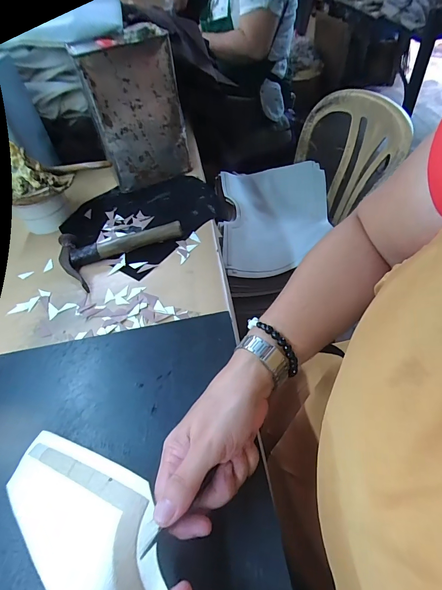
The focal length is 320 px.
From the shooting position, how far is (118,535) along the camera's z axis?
0.214 meters

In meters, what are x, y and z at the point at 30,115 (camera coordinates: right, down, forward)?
(-0.354, -0.333, 0.599)

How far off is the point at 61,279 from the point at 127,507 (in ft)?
1.196

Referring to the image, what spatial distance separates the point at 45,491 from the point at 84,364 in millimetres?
135

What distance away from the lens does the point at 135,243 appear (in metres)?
0.515

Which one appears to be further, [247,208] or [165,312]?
[247,208]

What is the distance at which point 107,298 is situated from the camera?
0.464 meters

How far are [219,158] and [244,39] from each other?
0.356 metres

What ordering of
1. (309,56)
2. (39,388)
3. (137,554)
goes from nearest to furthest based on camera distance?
(137,554) < (39,388) < (309,56)

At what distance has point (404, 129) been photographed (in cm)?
68.3

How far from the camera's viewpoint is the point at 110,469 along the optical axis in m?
0.257

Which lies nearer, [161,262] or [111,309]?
[111,309]

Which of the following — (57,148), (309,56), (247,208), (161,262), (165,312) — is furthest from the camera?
(309,56)

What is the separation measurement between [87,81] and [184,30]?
1.311 feet

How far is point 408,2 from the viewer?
1.511 meters

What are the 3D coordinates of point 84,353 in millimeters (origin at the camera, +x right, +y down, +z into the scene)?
(-160, 68, 377)

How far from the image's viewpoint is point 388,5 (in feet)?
5.401

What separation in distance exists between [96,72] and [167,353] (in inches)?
17.53

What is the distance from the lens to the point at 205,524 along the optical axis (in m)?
0.225

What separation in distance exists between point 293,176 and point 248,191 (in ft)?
0.457

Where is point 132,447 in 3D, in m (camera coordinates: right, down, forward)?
(-0.084, 0.145, 0.307)

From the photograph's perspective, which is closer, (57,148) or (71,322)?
(71,322)

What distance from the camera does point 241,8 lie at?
3.066 feet
